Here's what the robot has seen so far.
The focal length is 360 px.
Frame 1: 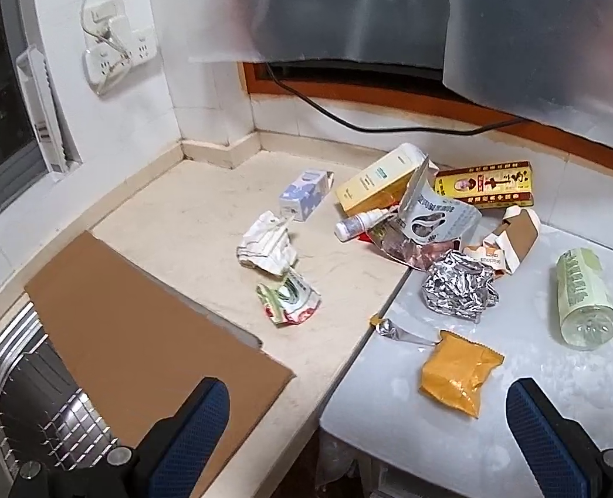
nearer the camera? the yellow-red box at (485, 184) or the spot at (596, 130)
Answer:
The spot at (596, 130).
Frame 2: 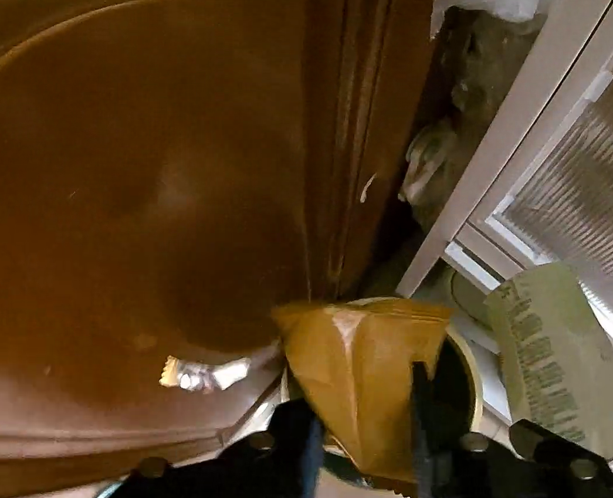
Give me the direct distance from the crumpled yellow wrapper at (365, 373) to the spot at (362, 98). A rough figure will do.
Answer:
~116 mm.
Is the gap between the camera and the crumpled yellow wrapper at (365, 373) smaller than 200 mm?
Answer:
Yes.
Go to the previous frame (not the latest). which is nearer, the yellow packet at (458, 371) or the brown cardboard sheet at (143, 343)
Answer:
The yellow packet.
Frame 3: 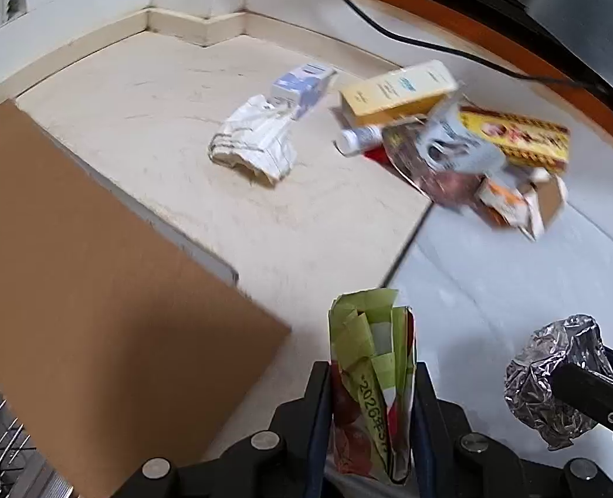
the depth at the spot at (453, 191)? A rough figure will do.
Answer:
~319 mm.
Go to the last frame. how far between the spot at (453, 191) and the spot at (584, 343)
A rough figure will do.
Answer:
~207 mm.
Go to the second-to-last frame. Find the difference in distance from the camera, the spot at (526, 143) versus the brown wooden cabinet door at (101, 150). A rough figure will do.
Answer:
~93 mm.
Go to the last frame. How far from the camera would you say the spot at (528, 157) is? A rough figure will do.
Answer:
~349 mm.
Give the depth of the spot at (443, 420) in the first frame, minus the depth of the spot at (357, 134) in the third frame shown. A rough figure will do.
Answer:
-63 mm.
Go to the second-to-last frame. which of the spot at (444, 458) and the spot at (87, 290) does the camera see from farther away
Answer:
The spot at (87, 290).
